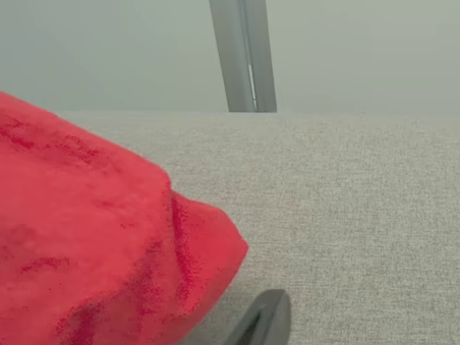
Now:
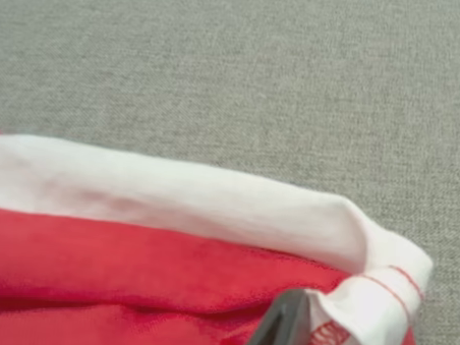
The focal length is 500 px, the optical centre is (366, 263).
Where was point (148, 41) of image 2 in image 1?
[214, 183]
